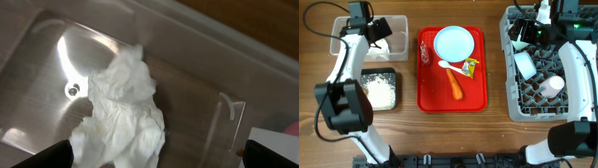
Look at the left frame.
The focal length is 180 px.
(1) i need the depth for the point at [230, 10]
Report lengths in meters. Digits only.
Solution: 0.248
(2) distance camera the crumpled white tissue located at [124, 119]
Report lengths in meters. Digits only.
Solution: 0.177
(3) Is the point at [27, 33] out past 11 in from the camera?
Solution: No
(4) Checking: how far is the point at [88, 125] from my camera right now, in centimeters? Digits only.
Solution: 17.5
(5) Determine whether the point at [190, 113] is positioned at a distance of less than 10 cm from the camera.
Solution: No
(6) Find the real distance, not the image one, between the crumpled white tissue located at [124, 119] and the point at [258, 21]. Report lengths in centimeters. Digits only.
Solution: 23.4
